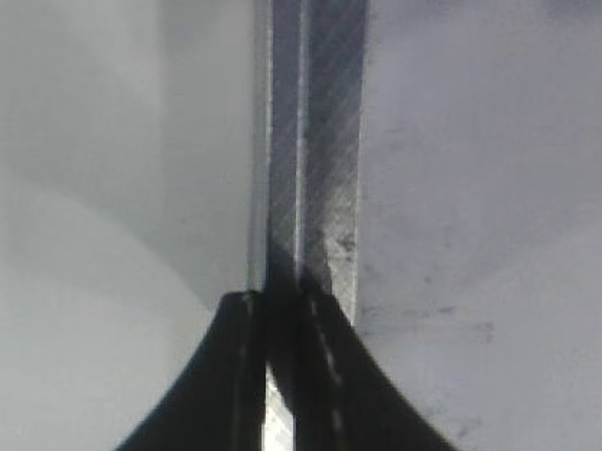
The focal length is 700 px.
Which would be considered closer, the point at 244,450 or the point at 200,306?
the point at 244,450

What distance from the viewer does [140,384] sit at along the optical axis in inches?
5.33

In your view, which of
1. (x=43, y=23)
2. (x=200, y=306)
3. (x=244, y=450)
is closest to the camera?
(x=244, y=450)

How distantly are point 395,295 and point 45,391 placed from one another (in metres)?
0.067

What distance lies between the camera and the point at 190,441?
7.7 cm

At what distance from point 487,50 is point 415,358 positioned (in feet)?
0.193

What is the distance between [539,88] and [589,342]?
0.053 meters

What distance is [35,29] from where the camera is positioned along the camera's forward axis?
4.33 inches

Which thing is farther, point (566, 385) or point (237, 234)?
point (566, 385)

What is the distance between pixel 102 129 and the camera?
0.117 metres

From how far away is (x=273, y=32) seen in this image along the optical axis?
0.115 m

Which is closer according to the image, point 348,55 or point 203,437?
point 203,437

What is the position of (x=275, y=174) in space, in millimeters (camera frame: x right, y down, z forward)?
(-4, -9, 123)

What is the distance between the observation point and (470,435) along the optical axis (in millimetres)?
148

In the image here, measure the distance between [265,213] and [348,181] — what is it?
1.6 cm

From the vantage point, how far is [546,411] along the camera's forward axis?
0.149 m

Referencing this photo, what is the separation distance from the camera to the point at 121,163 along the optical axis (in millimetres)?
120

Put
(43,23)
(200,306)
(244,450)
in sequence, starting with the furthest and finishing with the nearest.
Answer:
(200,306) → (43,23) → (244,450)

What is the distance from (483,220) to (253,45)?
0.053 metres

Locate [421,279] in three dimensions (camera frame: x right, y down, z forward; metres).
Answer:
(0.022, 0.010, 0.134)

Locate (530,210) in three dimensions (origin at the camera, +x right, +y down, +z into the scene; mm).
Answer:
(42, -3, 133)

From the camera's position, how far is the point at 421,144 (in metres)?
0.124

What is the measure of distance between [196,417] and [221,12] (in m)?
0.065
